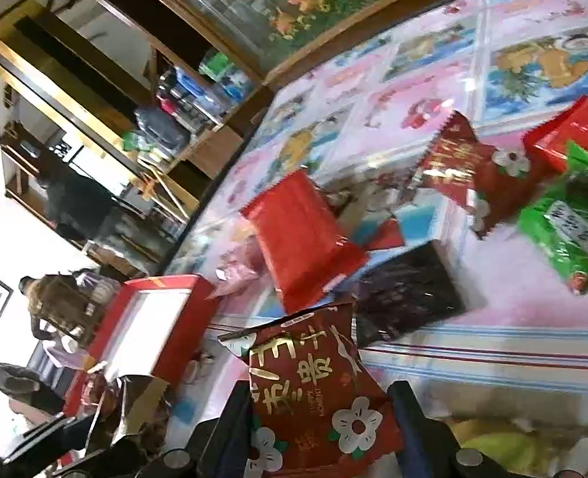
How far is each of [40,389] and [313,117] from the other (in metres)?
3.321

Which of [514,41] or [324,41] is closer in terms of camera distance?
[514,41]

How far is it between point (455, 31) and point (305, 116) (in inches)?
9.53

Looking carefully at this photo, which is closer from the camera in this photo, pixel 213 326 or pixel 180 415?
pixel 180 415

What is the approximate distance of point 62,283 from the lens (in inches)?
106.65

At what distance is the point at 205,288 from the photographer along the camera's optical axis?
30.1cm

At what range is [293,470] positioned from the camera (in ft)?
0.304

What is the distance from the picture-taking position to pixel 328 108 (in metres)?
0.452

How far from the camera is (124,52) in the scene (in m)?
3.783

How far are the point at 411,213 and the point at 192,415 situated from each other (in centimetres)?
20.3

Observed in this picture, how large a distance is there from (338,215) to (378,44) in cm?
39.2

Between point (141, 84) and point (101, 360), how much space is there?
7.208ft

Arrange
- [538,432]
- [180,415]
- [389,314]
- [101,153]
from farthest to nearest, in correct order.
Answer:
[101,153], [180,415], [389,314], [538,432]

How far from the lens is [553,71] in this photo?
187 millimetres

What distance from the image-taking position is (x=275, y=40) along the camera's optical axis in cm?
136.9

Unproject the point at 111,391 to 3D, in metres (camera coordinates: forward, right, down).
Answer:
(0.166, -0.102, 0.079)

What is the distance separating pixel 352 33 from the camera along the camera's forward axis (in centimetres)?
115.9

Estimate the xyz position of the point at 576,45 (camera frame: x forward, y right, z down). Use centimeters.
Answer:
(18.6, 21.1, -16.6)

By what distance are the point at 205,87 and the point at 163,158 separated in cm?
58.3

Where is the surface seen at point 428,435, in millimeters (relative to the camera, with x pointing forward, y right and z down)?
(80, 36, 51)

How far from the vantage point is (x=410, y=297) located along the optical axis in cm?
15.7

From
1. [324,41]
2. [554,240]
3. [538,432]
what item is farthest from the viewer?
[324,41]

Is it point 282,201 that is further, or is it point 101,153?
point 101,153
